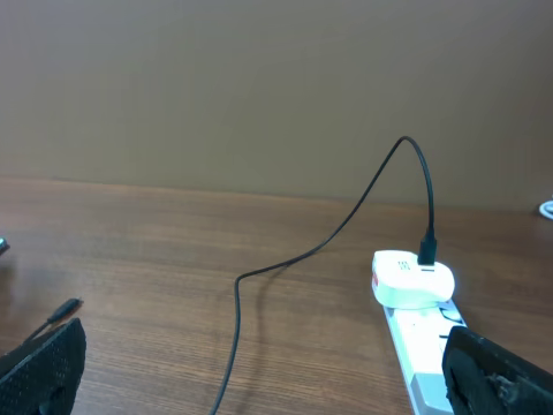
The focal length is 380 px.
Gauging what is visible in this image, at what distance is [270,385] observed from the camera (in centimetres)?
29.7

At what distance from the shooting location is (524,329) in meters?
0.36

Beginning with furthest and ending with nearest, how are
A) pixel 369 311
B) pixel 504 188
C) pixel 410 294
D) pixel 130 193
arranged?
pixel 130 193
pixel 504 188
pixel 369 311
pixel 410 294

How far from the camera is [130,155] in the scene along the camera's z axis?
2.138 feet

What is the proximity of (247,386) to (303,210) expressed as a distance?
0.33 meters

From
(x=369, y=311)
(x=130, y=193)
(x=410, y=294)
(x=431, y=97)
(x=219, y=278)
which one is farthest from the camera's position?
(x=130, y=193)

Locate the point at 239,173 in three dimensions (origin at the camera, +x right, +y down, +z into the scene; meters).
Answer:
(-0.064, -0.058, 0.637)

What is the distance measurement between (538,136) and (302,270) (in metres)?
0.41

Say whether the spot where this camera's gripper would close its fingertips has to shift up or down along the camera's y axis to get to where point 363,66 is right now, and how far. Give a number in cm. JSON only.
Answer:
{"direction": "up", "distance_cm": 23.7}

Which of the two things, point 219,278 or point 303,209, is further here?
point 303,209

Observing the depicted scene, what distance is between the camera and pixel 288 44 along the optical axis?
0.54 metres

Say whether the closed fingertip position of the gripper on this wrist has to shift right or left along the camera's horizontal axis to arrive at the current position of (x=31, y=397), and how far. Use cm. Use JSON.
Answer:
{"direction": "left", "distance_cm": 4.6}

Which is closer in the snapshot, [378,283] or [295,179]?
[378,283]

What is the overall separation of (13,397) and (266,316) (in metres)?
0.31

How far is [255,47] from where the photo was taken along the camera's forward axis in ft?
1.80

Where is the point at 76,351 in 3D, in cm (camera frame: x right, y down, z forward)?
(-4.9, 3.5, 9.0)

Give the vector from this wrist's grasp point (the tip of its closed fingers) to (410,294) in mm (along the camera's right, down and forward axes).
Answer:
(122, 43, 240)

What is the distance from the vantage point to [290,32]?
0.53 m

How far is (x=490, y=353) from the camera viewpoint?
7.8 centimetres

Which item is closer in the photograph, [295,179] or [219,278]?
[219,278]

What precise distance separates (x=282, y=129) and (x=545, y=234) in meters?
0.40

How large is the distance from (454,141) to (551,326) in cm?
29.4

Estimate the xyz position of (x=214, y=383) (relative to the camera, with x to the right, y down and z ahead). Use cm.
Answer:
(-5.0, 14.1, 29.8)

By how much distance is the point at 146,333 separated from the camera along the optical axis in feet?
1.13

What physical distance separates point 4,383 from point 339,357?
0.30 metres

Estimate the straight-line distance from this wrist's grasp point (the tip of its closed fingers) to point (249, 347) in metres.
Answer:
0.26

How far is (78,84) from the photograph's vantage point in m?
0.61
